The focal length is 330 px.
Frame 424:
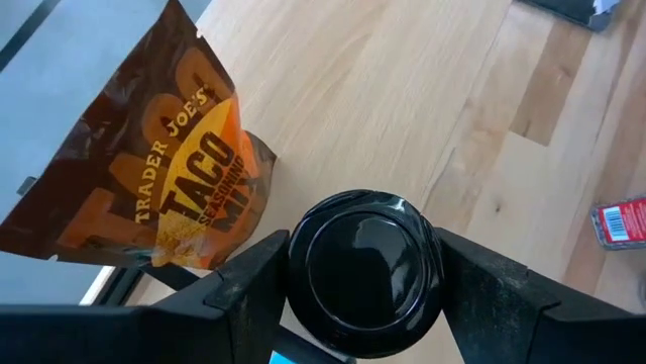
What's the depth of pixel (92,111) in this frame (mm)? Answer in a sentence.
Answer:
Along the camera's viewing axis, pixel (92,111) is 83 millimeters out.
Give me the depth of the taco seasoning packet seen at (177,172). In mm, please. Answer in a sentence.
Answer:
The taco seasoning packet seen at (177,172) is at a depth of 113 millimeters.
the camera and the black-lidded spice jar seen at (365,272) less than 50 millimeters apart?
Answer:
no
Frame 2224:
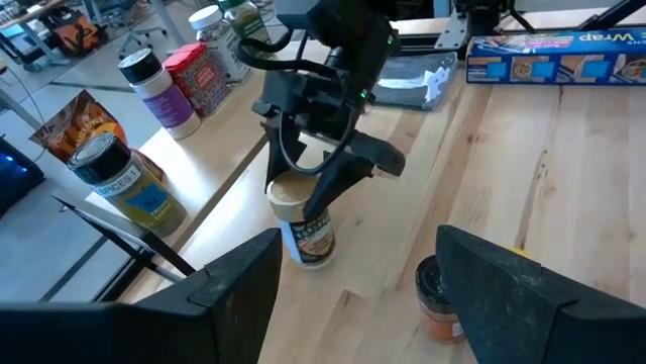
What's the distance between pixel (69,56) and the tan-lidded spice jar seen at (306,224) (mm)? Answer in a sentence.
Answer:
The estimated distance from the tan-lidded spice jar seen at (306,224) to pixel (69,56) is 5768 millimeters.
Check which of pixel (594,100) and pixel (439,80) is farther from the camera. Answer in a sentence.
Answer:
For pixel (594,100) versus pixel (439,80), the deeper object is pixel (439,80).
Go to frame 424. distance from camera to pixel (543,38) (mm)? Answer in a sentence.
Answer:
Looking through the camera, pixel (543,38) is about 383 millimeters away.
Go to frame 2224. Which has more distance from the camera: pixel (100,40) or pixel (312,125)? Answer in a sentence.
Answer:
Between pixel (312,125) and pixel (100,40), the one lying at greater depth is pixel (100,40).
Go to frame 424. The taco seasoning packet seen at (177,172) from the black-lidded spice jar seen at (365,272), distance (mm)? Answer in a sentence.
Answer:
The distance separating the taco seasoning packet seen at (177,172) and the black-lidded spice jar seen at (365,272) is roughly 73 millimeters.
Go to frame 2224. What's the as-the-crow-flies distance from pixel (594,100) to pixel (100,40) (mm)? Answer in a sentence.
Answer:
The actual distance between pixel (594,100) and pixel (100,40) is close to 5615 millimeters.
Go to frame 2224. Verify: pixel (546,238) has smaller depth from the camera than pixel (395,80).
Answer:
yes
